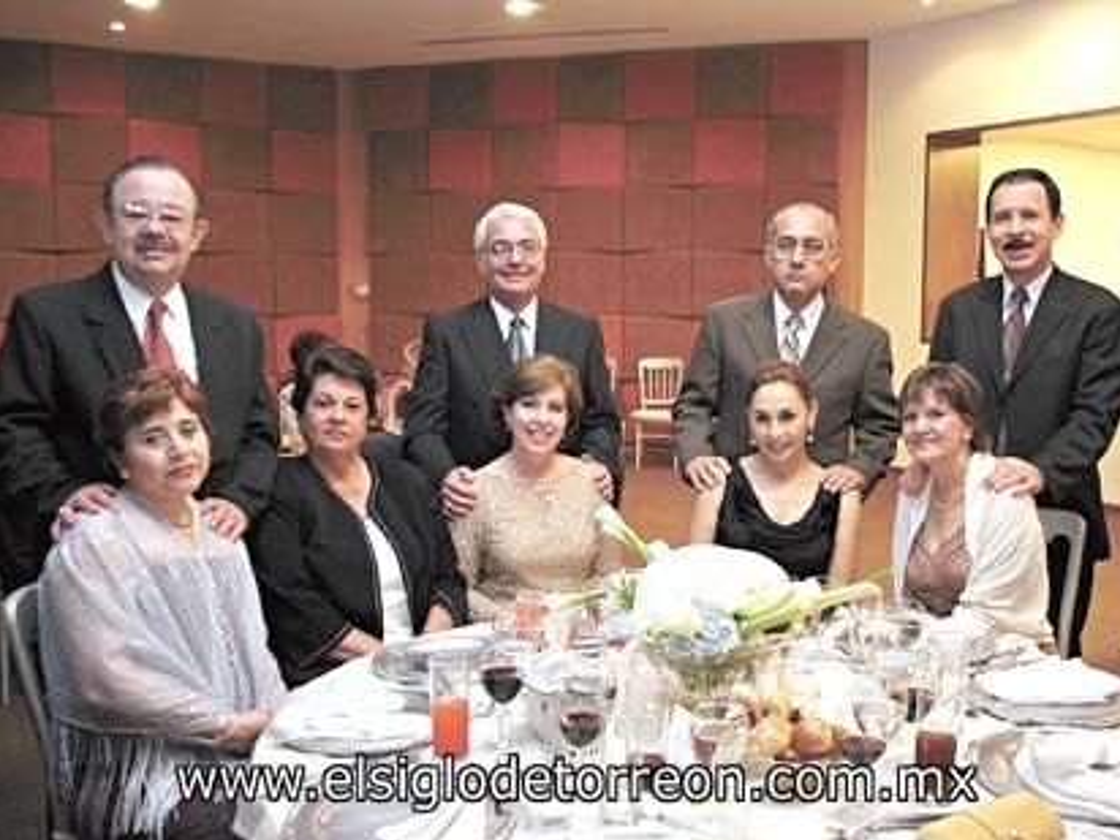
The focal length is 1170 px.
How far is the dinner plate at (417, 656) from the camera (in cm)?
225.0
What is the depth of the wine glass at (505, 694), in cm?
183.0
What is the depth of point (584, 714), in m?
1.62
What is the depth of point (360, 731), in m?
1.80
